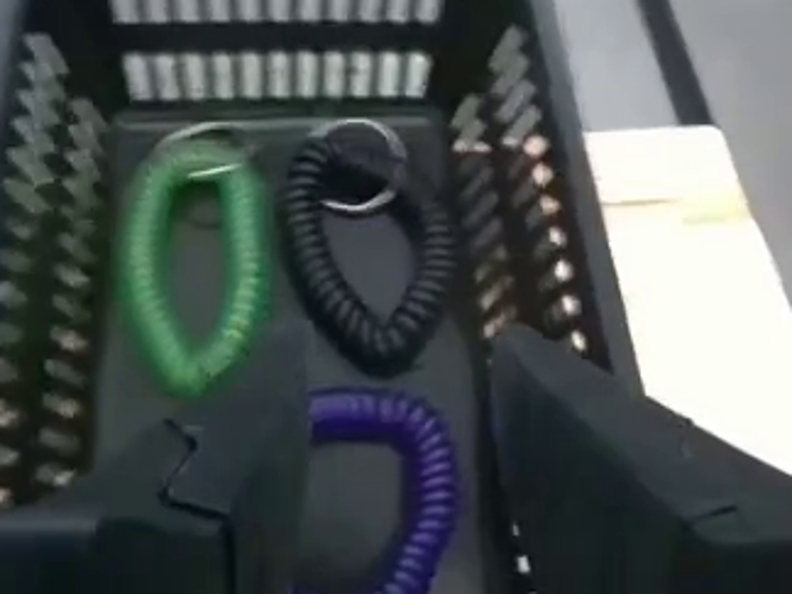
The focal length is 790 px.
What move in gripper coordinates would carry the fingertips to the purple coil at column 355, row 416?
left: 7 mm, then down: 41 mm, then forward: 43 mm

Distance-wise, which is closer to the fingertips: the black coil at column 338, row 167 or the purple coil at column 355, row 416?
the purple coil

